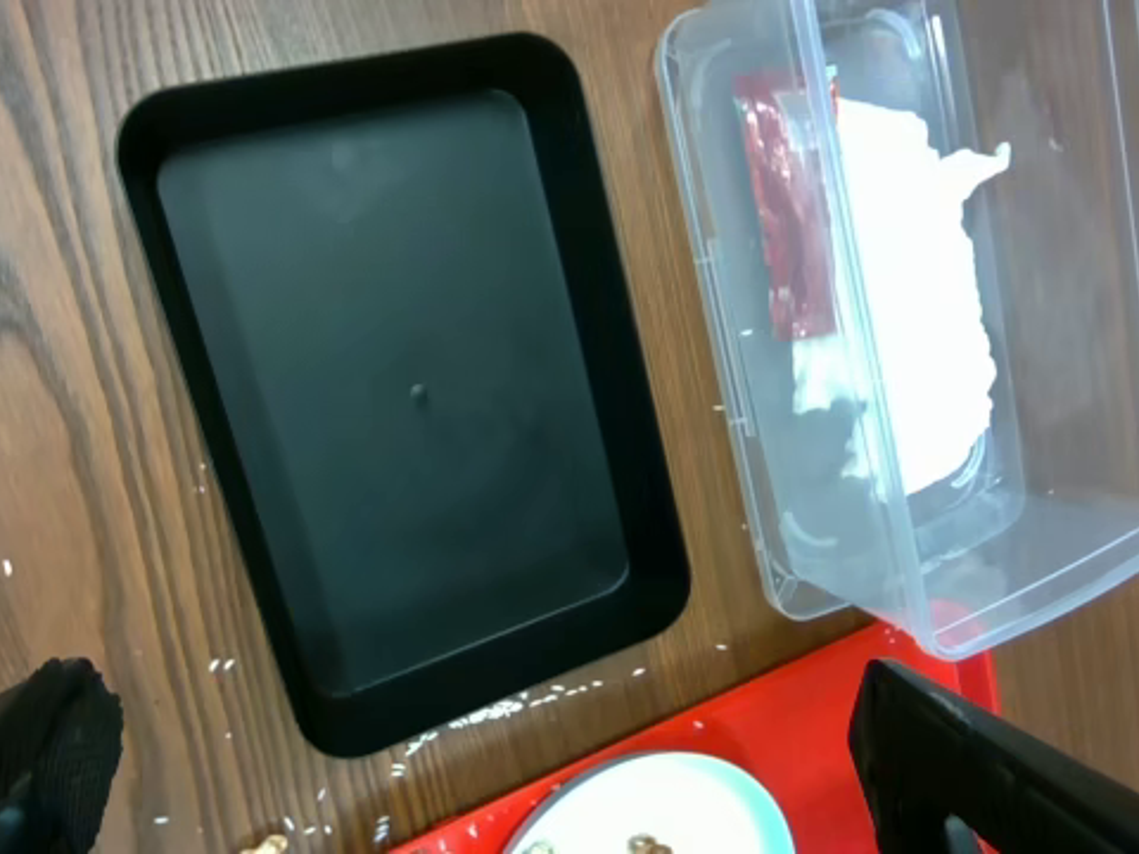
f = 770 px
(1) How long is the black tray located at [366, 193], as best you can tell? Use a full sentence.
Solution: Judging from the image, the black tray located at [366, 193] is about 11.2 inches long.
